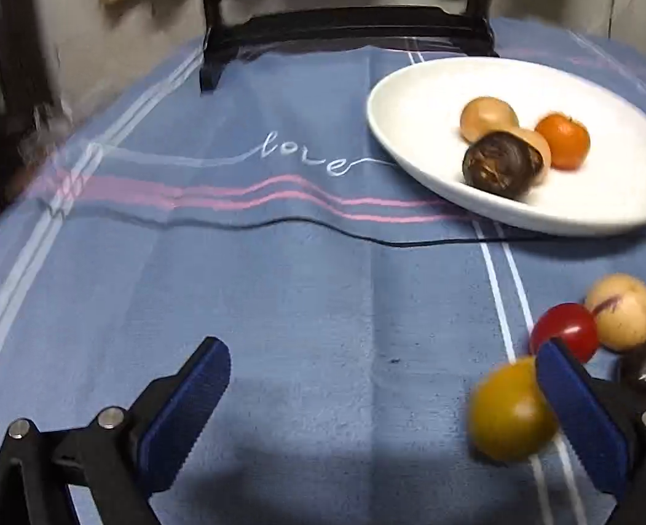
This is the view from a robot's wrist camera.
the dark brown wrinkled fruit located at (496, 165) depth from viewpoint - 19.1 cm
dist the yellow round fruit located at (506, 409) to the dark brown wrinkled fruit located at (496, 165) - 13.9 cm
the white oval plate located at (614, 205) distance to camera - 20.0 cm
